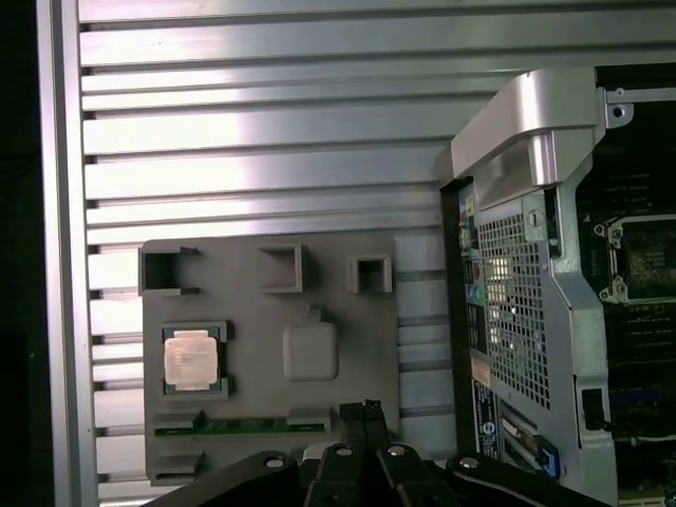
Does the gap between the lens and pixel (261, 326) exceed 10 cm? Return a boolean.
True
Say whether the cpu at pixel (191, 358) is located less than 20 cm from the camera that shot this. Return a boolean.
False
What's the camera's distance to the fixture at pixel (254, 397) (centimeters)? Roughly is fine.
36 cm.
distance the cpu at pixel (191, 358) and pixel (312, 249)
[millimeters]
135 mm.
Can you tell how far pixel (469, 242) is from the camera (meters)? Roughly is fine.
0.34 m.
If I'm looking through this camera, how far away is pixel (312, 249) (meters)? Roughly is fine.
0.37 m.
